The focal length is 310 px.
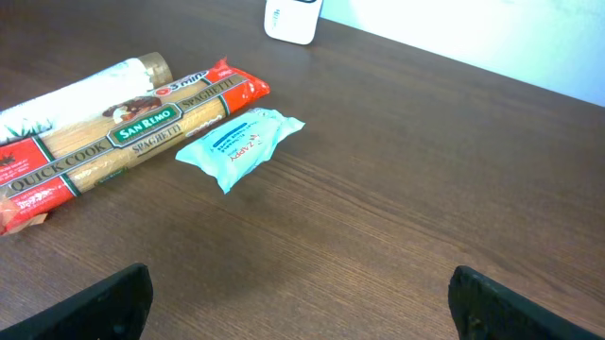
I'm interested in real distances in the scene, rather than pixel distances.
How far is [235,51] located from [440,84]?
355 millimetres

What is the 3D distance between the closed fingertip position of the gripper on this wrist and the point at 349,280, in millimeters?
205

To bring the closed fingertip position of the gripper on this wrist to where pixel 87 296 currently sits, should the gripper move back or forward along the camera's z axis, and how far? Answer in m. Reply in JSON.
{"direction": "back", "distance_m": 0.025}

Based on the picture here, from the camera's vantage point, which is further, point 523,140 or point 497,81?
point 497,81

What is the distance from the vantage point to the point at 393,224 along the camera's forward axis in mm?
329

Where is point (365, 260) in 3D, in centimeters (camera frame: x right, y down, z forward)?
(6.4, 8.9, 29.8)

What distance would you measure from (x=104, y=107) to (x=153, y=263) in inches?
7.65

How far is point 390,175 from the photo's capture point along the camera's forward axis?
375mm

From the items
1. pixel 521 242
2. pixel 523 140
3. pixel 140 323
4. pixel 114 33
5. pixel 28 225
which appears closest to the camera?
pixel 140 323

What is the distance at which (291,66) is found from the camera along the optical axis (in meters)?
0.504

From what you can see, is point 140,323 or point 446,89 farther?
point 446,89

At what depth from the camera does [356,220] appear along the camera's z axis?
1.069ft

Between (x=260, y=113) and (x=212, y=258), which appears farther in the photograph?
(x=260, y=113)

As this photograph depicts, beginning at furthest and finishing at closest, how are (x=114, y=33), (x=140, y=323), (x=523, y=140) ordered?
(x=114, y=33) → (x=523, y=140) → (x=140, y=323)

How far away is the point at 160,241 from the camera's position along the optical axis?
284 millimetres

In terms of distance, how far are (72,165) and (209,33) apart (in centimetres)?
35.1

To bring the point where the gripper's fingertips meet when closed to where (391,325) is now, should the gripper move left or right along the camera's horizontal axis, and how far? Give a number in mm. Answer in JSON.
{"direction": "right", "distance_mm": 79}

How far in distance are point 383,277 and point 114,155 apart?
0.290m

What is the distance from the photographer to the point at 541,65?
0.549 m

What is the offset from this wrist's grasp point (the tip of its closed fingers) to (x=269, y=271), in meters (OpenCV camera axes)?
(-0.027, 0.059, 0.185)

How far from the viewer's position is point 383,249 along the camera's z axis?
308mm

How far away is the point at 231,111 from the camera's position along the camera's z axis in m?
0.388

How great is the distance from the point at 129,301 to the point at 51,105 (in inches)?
13.81

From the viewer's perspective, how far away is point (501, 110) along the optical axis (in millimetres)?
501

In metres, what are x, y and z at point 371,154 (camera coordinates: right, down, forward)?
(0.093, -0.019, 0.395)

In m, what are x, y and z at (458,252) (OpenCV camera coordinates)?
(0.165, 0.087, 0.317)

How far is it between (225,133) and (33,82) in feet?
0.945
